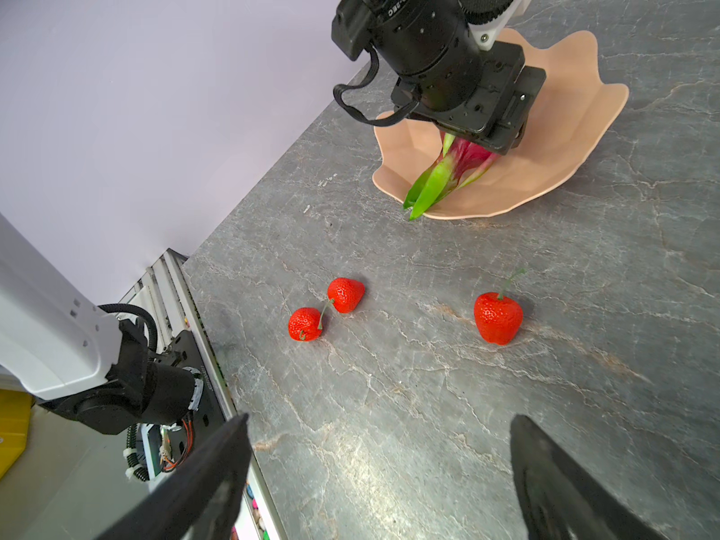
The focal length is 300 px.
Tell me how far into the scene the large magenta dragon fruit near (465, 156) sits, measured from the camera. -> Roughly 31.1 cm from the viewpoint.
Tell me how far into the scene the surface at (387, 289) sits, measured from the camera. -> Roughly 35.2 cm from the viewpoint.
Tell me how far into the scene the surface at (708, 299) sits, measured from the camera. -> Roughly 21.4 cm from the viewpoint.
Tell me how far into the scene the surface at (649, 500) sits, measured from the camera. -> Roughly 19.0 cm from the viewpoint.
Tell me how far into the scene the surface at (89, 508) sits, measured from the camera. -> Roughly 42.1 cm from the viewpoint.
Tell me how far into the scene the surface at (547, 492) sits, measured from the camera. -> Roughly 7.2 cm from the viewpoint.
